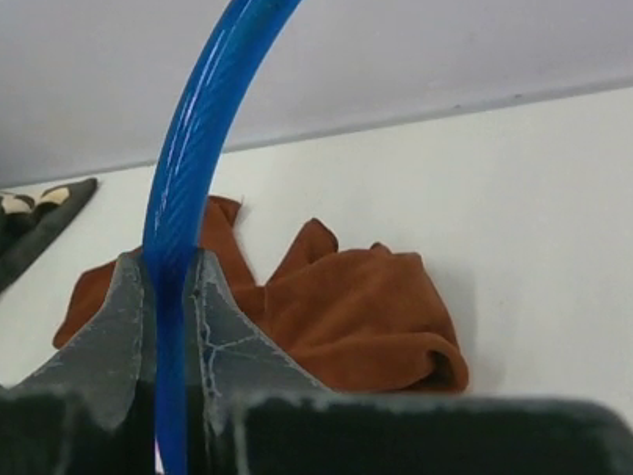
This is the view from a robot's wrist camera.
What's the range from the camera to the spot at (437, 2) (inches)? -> Somewhere near 23.2 inches.
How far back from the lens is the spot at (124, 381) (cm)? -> 7.7 centimetres.
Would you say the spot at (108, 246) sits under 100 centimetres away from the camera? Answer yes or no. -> Yes.
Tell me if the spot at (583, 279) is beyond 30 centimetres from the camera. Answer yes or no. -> Yes.
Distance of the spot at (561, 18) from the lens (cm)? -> That's 58.4 centimetres.
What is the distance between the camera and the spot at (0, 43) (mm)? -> Roughly 715 millimetres from the viewpoint.
